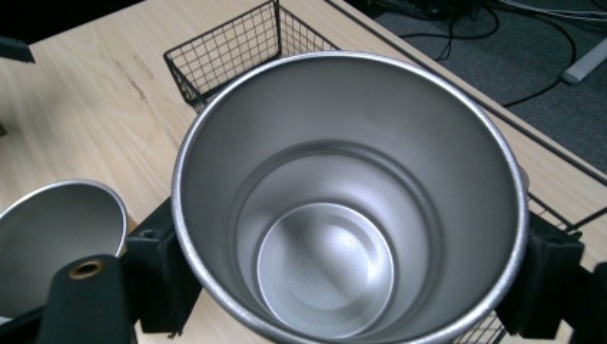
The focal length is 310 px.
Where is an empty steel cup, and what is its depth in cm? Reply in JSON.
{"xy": [351, 201], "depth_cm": 12.2}
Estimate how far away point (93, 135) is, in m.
0.361
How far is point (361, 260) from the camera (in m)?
0.116
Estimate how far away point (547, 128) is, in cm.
120.1
